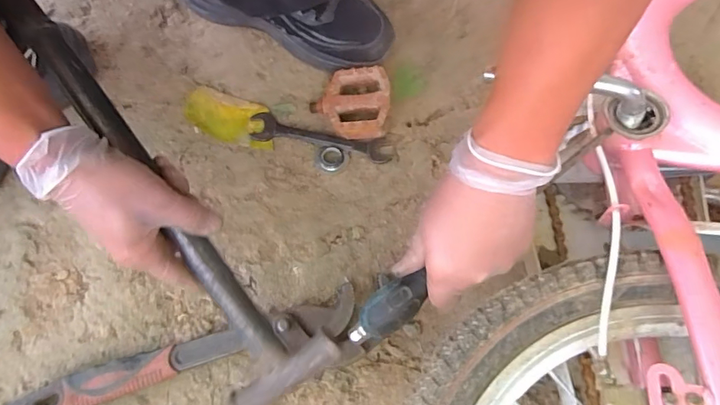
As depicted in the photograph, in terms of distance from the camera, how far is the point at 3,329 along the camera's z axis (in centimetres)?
43.0

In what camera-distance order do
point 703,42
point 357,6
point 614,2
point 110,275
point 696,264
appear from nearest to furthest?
point 614,2
point 696,264
point 110,275
point 357,6
point 703,42

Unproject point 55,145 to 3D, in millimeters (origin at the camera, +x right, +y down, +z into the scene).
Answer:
(-202, -38, 295)

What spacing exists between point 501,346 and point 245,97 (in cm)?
38.2

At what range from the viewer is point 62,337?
43.2 centimetres

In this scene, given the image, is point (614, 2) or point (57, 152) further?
point (57, 152)

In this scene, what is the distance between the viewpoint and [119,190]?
12.22 inches

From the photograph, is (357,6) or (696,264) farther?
(357,6)

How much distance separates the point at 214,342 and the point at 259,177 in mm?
172

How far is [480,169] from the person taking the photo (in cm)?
30.5

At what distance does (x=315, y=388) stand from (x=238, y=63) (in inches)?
14.67

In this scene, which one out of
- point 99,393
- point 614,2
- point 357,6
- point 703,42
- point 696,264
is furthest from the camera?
point 703,42

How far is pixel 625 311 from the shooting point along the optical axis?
0.314 meters

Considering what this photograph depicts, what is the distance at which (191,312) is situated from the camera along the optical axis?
44.7 cm

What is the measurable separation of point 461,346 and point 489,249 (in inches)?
2.69

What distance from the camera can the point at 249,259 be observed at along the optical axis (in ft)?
1.524

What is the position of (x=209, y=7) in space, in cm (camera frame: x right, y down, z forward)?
(-18.0, -23.3, 53.1)

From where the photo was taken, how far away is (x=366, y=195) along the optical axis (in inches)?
19.39

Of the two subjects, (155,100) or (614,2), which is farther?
(155,100)

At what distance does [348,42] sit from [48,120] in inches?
11.96

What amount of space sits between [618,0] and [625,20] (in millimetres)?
13

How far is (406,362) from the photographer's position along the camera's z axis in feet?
1.475

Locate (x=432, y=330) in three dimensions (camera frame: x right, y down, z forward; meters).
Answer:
(0.070, 0.125, 0.458)
